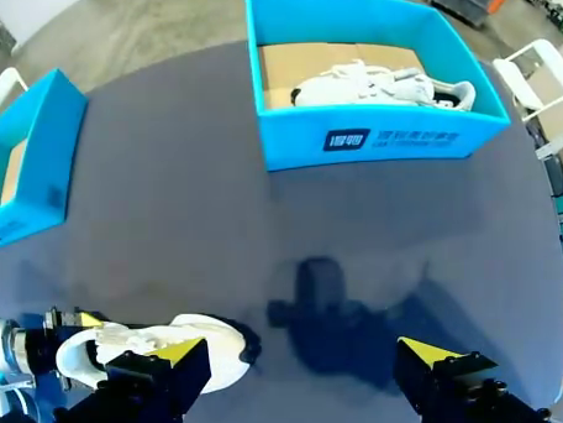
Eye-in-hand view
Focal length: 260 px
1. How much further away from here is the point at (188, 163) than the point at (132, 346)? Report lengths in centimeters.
16
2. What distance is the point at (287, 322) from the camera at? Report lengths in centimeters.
33
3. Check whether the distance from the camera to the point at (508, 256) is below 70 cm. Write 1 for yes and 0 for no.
1
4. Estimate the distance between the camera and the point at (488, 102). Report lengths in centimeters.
30
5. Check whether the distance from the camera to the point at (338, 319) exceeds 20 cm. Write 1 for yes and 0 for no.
1
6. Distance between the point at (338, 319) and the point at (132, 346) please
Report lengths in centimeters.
27
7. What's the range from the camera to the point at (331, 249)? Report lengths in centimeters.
36
